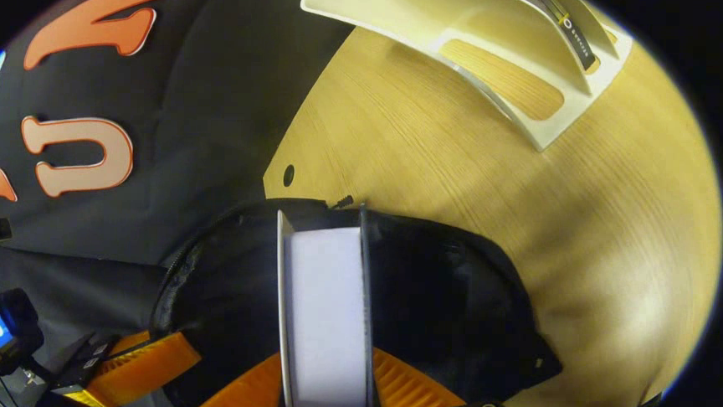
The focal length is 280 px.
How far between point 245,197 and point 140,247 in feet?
1.518

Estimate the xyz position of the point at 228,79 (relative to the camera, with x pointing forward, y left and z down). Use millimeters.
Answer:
(433, 246, -291)

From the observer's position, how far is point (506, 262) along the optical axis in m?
0.198

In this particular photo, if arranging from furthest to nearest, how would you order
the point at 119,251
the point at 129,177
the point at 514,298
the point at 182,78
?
the point at 119,251, the point at 129,177, the point at 182,78, the point at 514,298

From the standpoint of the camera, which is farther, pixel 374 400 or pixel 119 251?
pixel 119 251

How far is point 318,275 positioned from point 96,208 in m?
0.786

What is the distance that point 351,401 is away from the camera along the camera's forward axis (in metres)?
0.085

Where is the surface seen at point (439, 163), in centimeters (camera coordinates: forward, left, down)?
(27.9, -8.5, -5.0)

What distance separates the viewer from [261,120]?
1.839 ft

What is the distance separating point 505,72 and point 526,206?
6.21 inches

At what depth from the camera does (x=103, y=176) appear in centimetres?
42.0

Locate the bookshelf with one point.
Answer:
[510, 57]

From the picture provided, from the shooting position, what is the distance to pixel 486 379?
0.515 feet

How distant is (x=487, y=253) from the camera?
20.8 cm

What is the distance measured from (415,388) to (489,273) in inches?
5.43

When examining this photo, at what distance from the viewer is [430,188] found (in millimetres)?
284

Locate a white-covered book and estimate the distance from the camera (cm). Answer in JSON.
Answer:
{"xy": [326, 326], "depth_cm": 10.1}

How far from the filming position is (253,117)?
0.542m

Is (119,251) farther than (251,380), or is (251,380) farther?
(119,251)
